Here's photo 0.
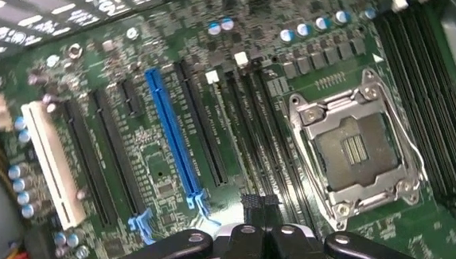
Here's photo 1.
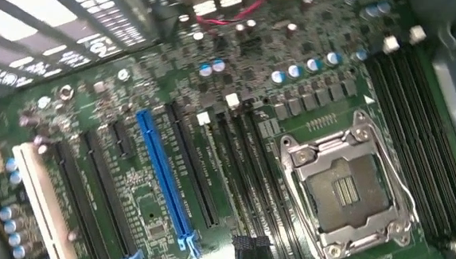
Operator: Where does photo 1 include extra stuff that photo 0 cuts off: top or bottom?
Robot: Top
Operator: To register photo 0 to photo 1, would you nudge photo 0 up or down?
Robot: Down
